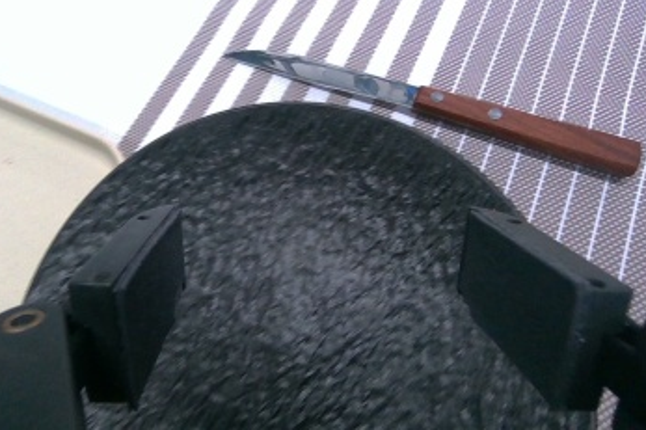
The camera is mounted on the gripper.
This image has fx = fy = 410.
* **width across the wooden handle near 591,147 (cm):** 1.4
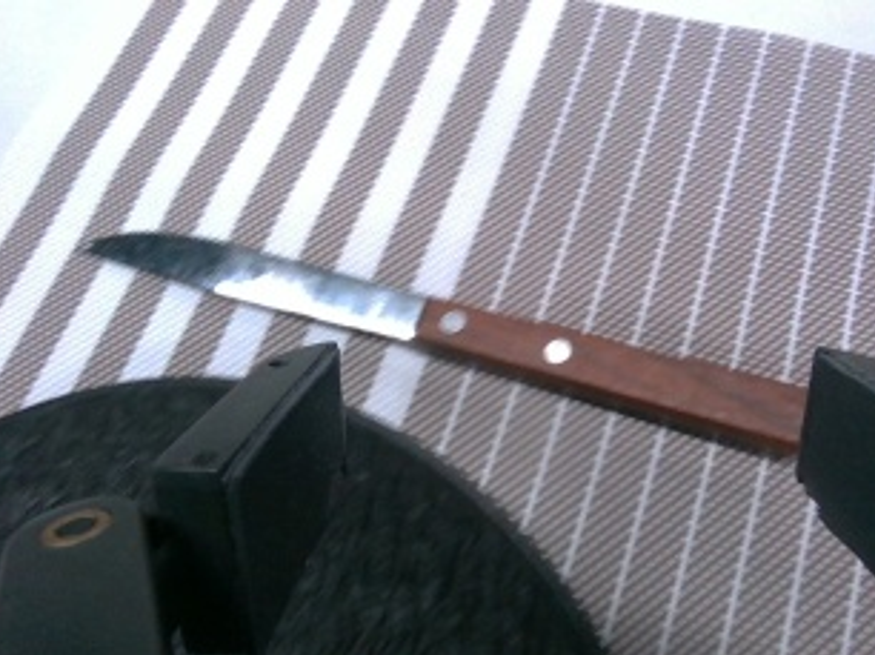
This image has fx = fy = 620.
* **width across the shiny blade near 273,281 (cm):** 1.4
